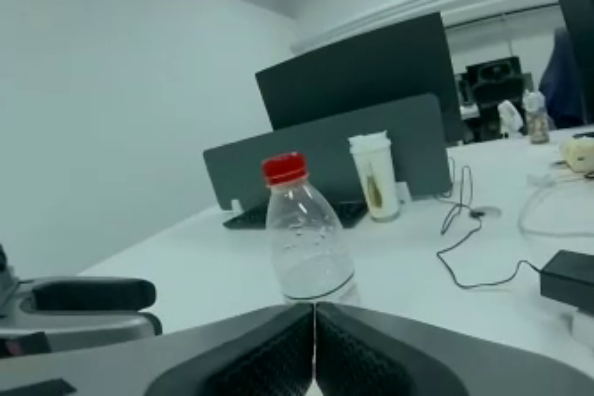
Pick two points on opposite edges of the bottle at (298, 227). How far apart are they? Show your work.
Real size ≈ 5.0 cm
Endpoints: (269, 236), (336, 217)
Size in the image = √((336 - 269)² + (236 - 217)²) = 70 px
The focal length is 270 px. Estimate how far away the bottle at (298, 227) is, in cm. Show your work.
Depth = focal length × real size / size in the image = 270 × 5.0 / 70 = 19.3 cm
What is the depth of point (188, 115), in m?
1.765
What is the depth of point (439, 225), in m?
0.496
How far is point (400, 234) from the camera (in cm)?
50.9
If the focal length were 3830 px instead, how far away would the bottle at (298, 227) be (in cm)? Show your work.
Depth = focal length × real size / size in the image = 3830 × 5.0 / 70 = 273.6 cm
